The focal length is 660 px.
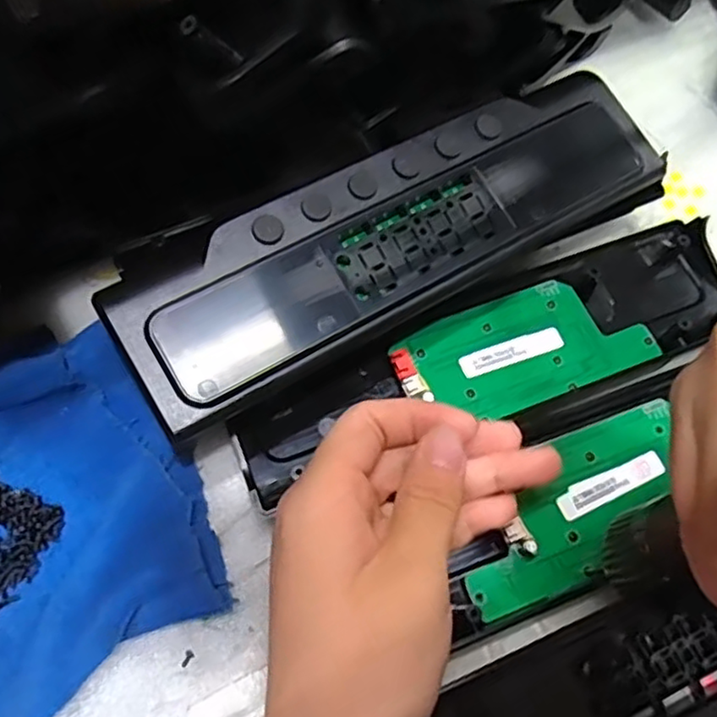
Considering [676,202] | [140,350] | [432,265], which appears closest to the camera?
[140,350]

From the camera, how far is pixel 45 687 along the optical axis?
0.223 meters

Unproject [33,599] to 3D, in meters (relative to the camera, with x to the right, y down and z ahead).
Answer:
(-0.122, 0.090, 0.247)

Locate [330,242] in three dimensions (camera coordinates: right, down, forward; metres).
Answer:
(-0.011, -0.045, 0.257)

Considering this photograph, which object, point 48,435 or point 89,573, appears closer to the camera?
point 89,573

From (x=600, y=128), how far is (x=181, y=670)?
0.283 meters

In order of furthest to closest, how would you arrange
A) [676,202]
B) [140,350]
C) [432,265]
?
[676,202] → [432,265] → [140,350]

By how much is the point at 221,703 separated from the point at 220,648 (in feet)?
0.061

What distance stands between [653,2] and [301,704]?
42.8 cm

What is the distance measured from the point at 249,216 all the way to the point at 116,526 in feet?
0.430

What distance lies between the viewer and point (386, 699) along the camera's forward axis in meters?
0.174

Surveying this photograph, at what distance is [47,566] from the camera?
0.829 ft

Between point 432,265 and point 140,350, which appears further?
point 432,265

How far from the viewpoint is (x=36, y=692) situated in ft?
0.732

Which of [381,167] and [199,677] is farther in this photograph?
[381,167]

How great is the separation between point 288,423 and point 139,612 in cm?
9.3

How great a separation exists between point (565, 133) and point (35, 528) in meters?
0.275

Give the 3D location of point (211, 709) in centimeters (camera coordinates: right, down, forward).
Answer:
(-5.2, 12.5, 23.5)

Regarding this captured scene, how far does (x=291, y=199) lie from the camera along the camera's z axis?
0.259 metres

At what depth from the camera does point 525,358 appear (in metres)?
0.297

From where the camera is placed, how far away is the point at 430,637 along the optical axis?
18.3cm

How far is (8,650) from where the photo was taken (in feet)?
0.785

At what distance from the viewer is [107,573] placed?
249 millimetres
